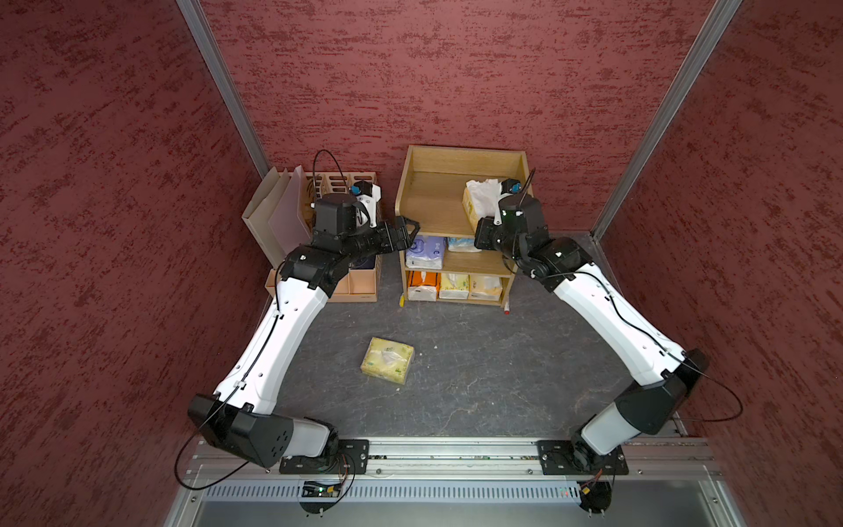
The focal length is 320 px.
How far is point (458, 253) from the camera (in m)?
0.939
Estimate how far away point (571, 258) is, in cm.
50.3
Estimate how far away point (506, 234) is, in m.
0.559
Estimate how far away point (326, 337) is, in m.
0.954
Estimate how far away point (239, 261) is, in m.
0.914
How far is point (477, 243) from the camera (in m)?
0.651
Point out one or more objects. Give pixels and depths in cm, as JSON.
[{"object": "orange white tissue pack", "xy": [425, 286], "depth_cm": 96.9}, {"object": "yellow green tissue box", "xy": [381, 356], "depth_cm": 85.6}, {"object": "beige paper folder", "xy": [270, 195], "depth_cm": 89.3}, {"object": "yellow tissue pack bottom shelf", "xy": [453, 286], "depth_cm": 98.0}]
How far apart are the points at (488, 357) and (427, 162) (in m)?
0.590
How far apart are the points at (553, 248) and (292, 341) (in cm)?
42.0
